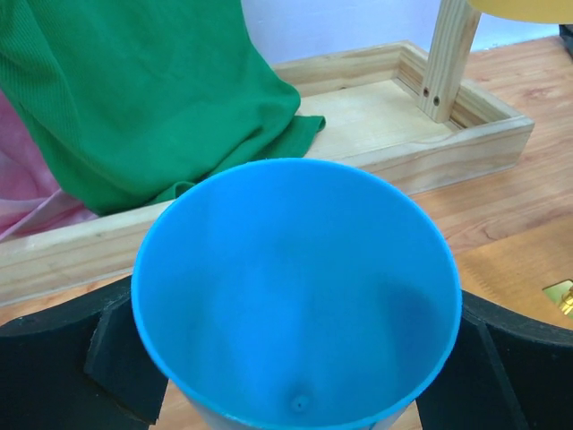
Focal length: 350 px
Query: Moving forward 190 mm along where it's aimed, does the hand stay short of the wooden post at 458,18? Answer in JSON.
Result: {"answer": true}
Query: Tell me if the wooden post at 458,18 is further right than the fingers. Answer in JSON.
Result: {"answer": true}
